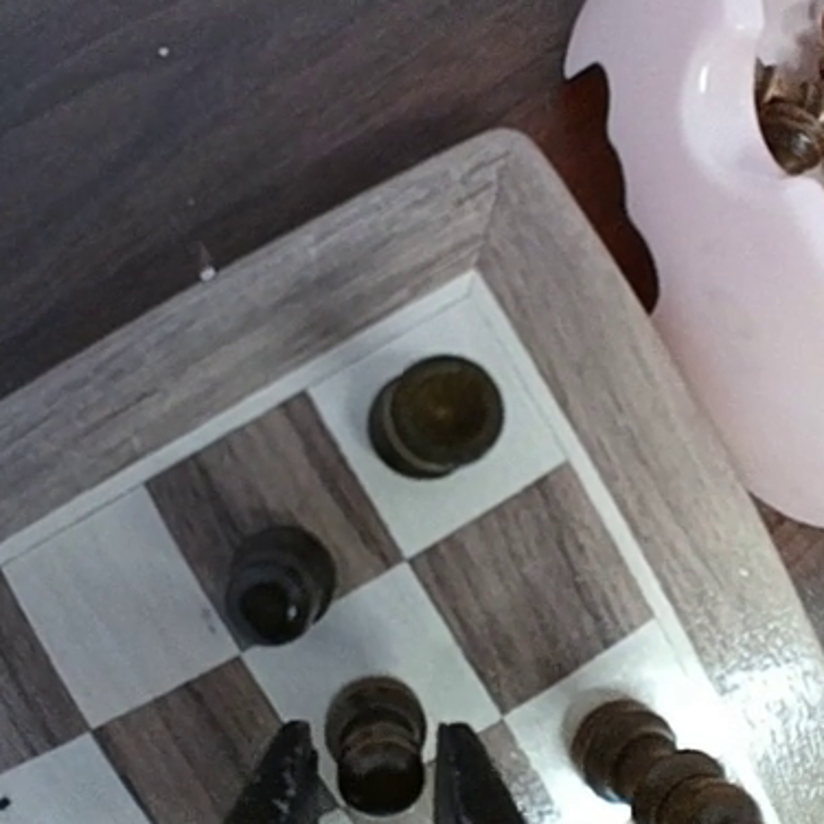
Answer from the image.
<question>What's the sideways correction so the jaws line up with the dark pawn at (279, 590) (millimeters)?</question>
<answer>12 millimetres to the left.</answer>
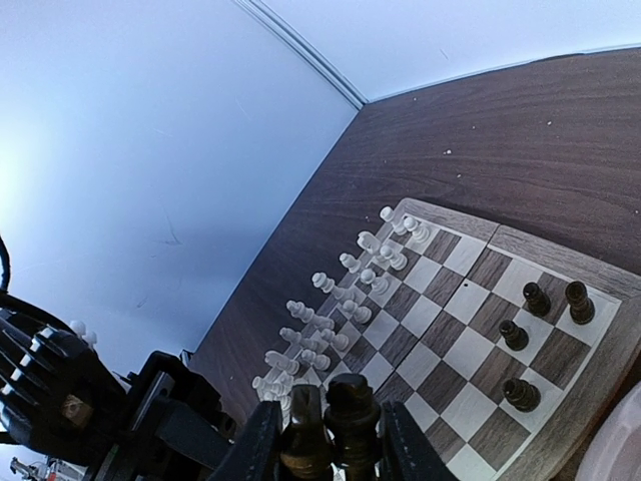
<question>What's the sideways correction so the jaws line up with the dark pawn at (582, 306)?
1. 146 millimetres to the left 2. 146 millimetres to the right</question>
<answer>2.</answer>
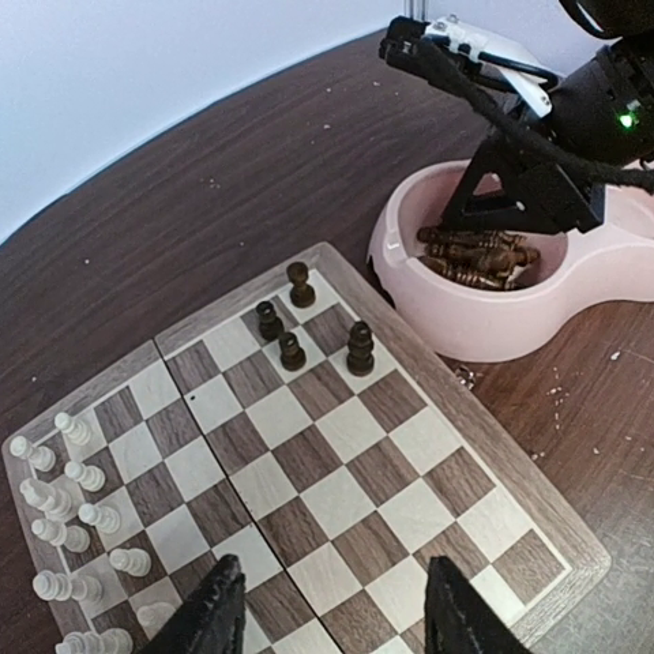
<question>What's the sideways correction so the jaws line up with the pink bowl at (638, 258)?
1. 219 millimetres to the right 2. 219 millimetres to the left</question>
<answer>1.</answer>
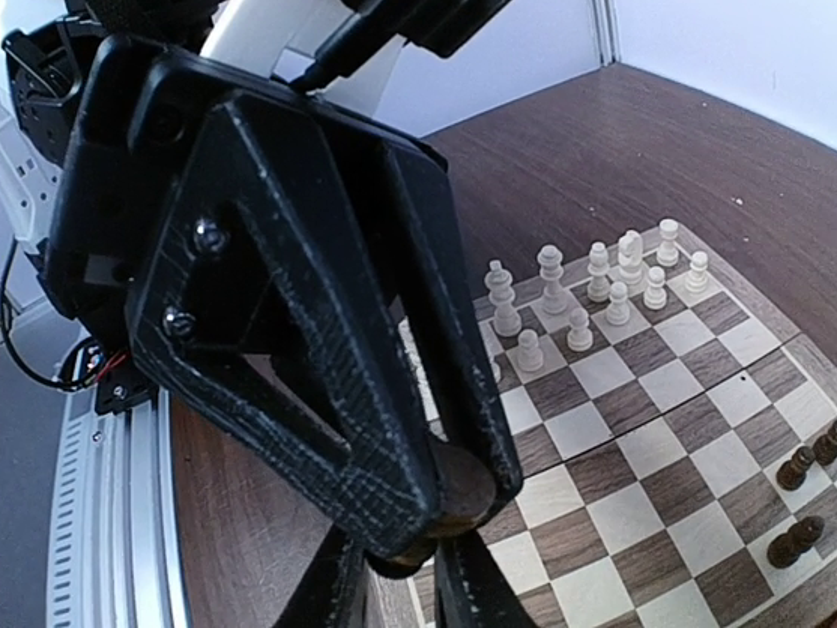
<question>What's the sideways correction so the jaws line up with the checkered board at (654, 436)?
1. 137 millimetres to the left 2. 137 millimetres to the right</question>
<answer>2.</answer>
